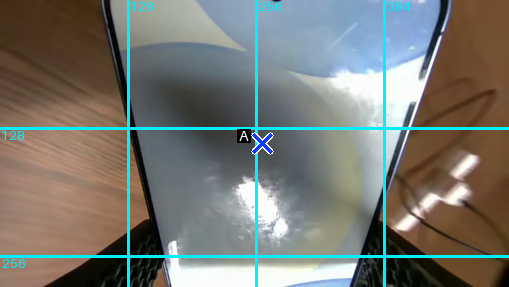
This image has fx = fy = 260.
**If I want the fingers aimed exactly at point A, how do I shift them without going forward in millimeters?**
Right 3 millimetres, then up 41 millimetres.

